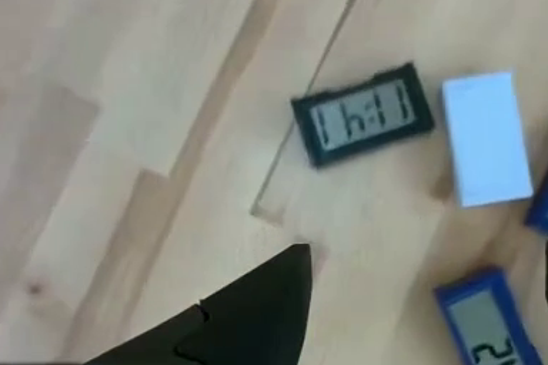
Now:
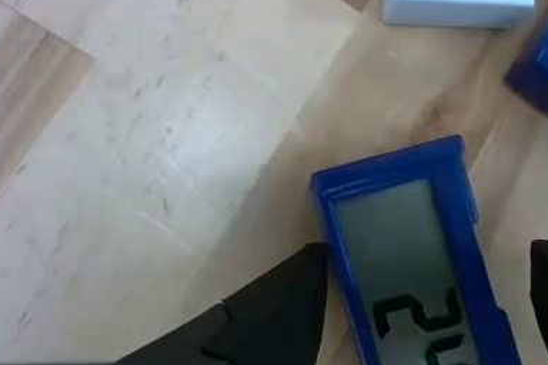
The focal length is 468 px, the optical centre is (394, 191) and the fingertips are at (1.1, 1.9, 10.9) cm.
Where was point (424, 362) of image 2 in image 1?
out of view
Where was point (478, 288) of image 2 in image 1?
[521, 337]
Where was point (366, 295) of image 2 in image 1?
[467, 344]
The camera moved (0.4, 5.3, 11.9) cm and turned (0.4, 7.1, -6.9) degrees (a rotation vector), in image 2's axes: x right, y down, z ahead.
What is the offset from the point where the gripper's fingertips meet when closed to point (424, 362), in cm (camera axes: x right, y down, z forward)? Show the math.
In image 1: out of view, so can't triangulate
Estimated depth ≈ 10.3 cm
Right of the camera = (x - centre x) · depth / focal length = (424 - 394) · 10.3 / 468 = 0.7 cm
Down from the camera = (y - centre y) · depth / focal length = (362 - 191) · 10.3 / 468 = 3.8 cm
From the fingertips = (right, down, depth) - fingertips = (0.7, 3.8, 10.3) - (1.1, 1.9, 10.9) = (-0.4, 1.9, -0.6) cm
Between the fingers? maybe
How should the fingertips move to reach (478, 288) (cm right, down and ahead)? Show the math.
In image 1: (521, 337)
Lens distortion: small
With the camera's turn undone = (521, 337) rotated by (-0.4, -7.1, 6.9) degrees = (443, 348)
Shift in y = 348 - 288 = 60 px
Pixels from centre = 348 - 191 = 157 px
Depth = (focal length · move down - pixels from centre · move ahead) / shift = (468 · 5.3 - 157 · 11.9) / 60 = (2480.4 - 1868.3) / 60 = 612.1 / 60 = 10.2 cm
Right of the camera = (x - centre x) · depth / focal length = (478 - 394) · 10.2 / 468 = 1.8 cm
Down from the camera = (y - centre y) · depth / focal length = (288 - 191) · 10.2 / 468 = 2.1 cm
From the fingertips = (right, down, depth) - fingertips = (1.8, 2.1, 10.2) - (1.1, 1.9, 10.9) = (0.7, 0.2, -0.7) cm
Between the fingers? yes
